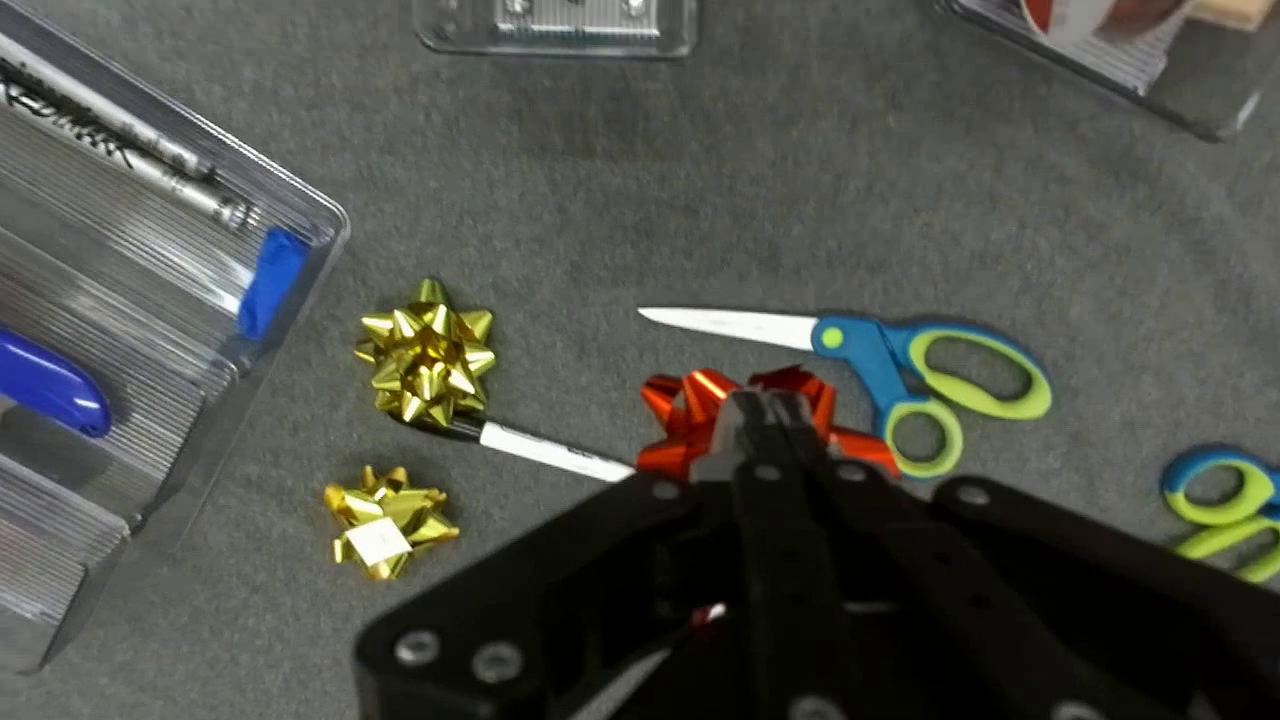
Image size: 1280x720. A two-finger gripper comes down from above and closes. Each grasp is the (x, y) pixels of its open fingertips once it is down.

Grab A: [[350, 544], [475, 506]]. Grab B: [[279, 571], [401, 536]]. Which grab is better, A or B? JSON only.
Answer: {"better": "A", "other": "finger_hits_object"}

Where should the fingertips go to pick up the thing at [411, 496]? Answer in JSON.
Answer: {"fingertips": [[325, 461], [471, 546]]}

